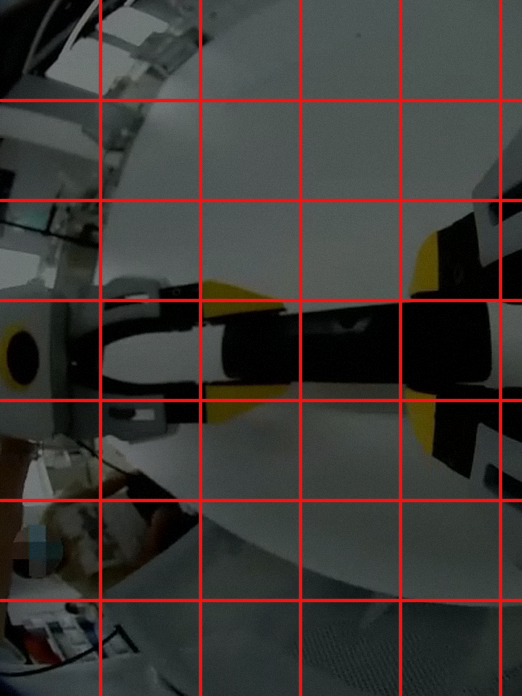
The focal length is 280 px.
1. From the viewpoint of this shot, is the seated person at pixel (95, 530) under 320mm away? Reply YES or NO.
NO.
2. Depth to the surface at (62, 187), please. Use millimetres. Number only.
1455
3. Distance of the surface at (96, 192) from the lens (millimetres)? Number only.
1739
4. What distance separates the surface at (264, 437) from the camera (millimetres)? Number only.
221
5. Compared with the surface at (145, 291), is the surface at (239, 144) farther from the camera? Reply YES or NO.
YES.
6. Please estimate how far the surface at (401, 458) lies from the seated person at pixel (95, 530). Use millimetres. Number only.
1102
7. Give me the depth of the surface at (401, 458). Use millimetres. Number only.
149
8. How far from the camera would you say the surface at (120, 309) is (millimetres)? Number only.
139
